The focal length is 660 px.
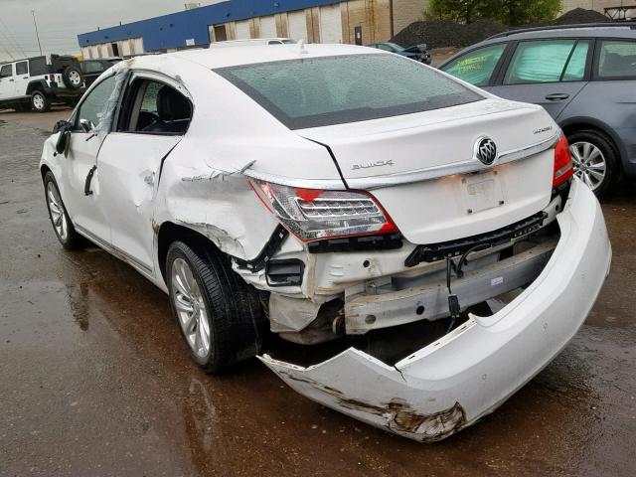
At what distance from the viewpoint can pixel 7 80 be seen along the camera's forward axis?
24.3 m

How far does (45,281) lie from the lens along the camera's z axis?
5371 mm

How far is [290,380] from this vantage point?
2.74 m

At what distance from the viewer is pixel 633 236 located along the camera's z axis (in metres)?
5.34

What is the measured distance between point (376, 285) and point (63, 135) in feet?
10.8

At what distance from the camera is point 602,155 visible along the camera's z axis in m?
6.01

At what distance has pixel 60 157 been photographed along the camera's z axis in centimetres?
530

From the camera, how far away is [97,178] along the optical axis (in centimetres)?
441

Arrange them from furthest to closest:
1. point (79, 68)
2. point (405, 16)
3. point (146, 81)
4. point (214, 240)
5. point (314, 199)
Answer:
point (405, 16)
point (79, 68)
point (146, 81)
point (214, 240)
point (314, 199)

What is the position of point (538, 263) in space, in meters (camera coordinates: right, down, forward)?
(1.02, 0.12, 3.04)

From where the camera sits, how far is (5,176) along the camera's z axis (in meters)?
10.8

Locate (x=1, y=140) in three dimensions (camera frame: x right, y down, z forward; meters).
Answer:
(-7.77, -2.40, 16.16)

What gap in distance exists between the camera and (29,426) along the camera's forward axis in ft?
10.6

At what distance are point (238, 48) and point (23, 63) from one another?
22.8 metres

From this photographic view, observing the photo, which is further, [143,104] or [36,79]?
[36,79]

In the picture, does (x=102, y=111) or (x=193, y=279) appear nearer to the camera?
(x=193, y=279)

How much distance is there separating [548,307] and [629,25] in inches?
185

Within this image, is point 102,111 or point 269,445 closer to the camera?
point 269,445

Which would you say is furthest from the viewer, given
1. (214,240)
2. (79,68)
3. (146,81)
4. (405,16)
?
(405,16)

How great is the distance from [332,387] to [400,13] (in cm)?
4573

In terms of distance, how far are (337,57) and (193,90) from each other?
0.91m

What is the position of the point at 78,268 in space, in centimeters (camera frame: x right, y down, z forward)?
(-205, 26, 561)

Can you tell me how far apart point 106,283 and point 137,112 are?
161cm
